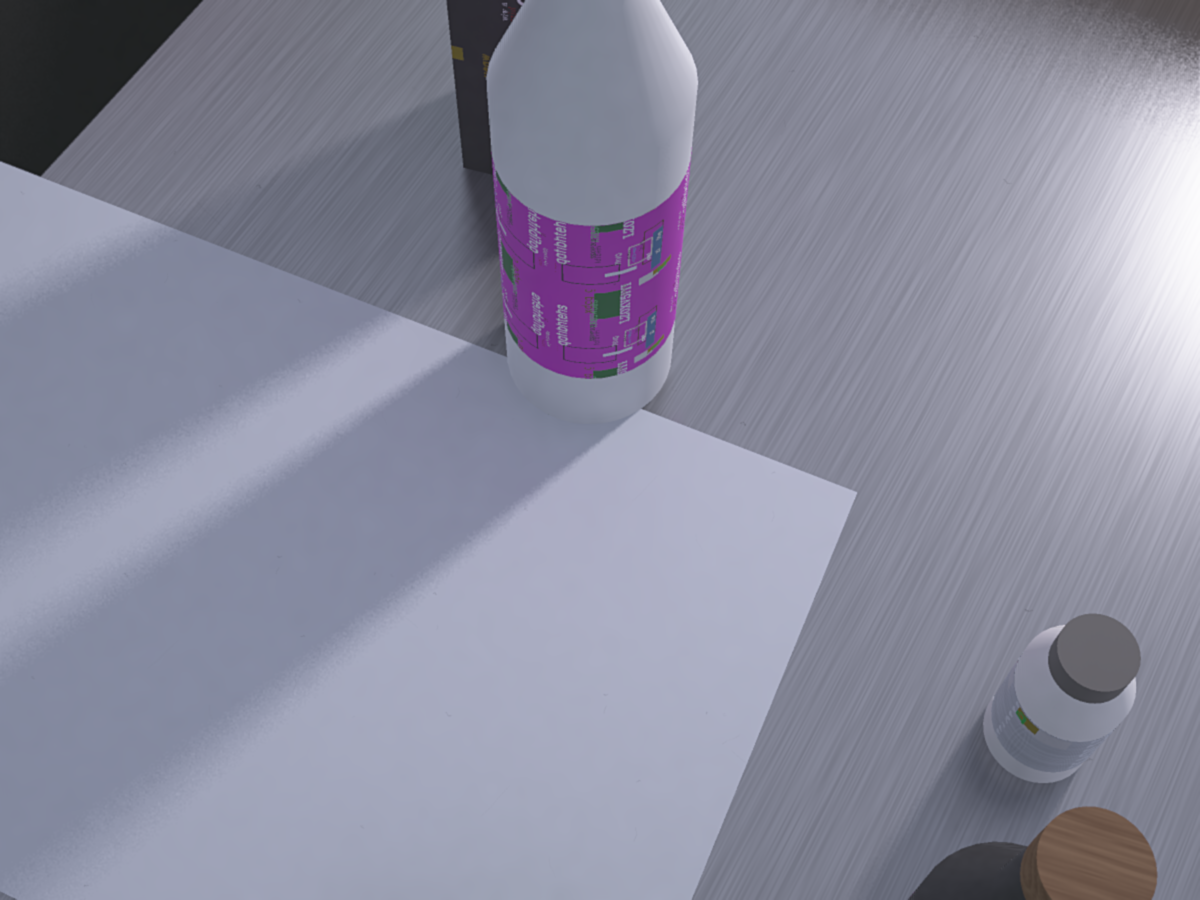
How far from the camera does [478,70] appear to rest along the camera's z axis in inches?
28.43

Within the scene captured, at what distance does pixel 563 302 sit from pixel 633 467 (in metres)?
0.104

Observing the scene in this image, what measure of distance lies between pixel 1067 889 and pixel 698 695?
27.5cm

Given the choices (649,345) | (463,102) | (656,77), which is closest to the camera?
(656,77)

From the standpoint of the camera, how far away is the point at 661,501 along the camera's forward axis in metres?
0.703

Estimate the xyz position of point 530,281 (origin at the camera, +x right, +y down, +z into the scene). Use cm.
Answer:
(-2.8, -6.7, 63.6)

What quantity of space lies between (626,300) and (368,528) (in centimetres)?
15.6

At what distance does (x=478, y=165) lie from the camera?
2.572 feet

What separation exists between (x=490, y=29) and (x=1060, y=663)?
35.7 centimetres

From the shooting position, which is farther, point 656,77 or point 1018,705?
point 1018,705

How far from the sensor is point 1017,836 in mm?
636

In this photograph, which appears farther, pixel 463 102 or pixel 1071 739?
pixel 463 102

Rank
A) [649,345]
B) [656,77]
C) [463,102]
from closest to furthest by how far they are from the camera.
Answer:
[656,77]
[649,345]
[463,102]

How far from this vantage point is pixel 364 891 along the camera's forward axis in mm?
622

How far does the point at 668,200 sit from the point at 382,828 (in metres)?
0.270

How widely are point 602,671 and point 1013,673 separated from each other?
6.53 inches

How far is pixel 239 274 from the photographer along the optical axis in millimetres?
758

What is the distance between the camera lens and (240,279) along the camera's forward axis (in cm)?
75.6

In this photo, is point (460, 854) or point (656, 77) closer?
point (656, 77)

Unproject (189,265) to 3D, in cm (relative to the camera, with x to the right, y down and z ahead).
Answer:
(-19.5, -8.8, 76.0)

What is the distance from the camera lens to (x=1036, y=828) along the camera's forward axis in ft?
2.092

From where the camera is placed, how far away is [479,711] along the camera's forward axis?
2.155ft

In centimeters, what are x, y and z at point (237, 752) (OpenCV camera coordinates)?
(-14.7, 12.2, 64.8)
